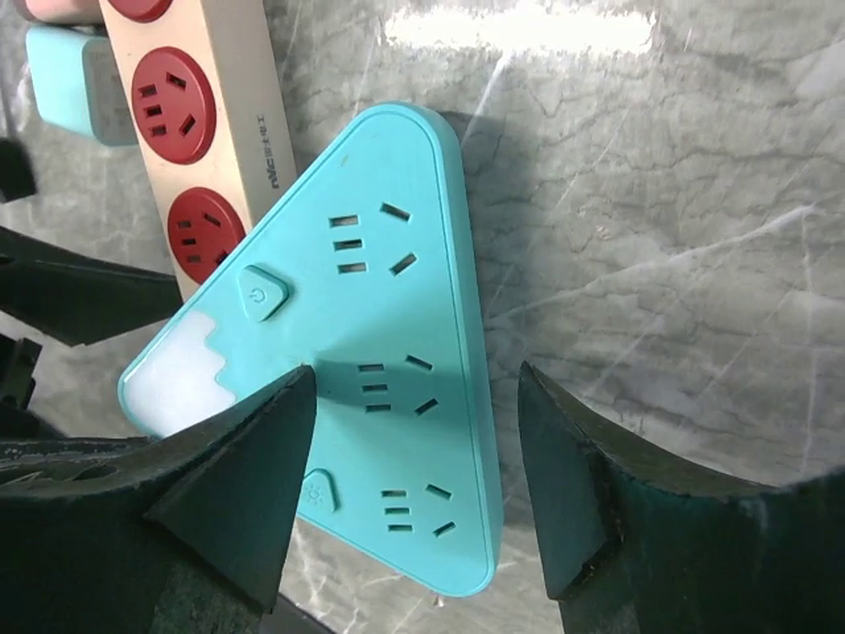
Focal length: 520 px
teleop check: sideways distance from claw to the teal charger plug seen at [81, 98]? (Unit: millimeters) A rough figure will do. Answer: left: 138
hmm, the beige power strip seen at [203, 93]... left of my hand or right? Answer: left
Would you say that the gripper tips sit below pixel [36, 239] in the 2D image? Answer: yes
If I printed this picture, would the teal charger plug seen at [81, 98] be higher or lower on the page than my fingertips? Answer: higher
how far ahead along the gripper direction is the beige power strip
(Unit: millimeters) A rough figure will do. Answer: 77
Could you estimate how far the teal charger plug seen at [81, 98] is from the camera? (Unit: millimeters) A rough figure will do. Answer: 207
